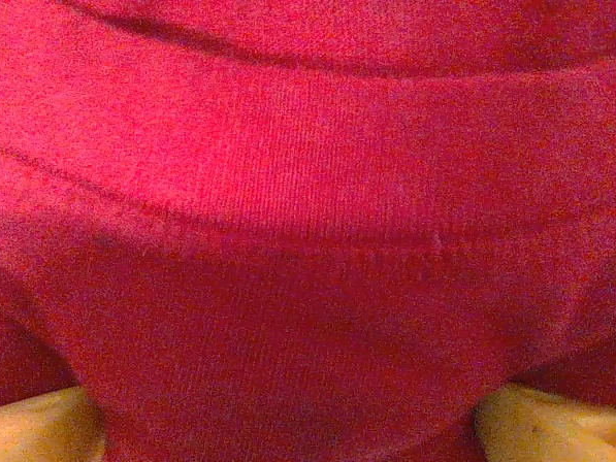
Quick one: depth of the red cloth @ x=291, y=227? Measure in inches. Leave out the unit.
Answer:
2.7
what correction lines the end effector up with the red cloth? horizontal and vertical
Measure in inches.
Answer:
0.0 left, 1.8 up
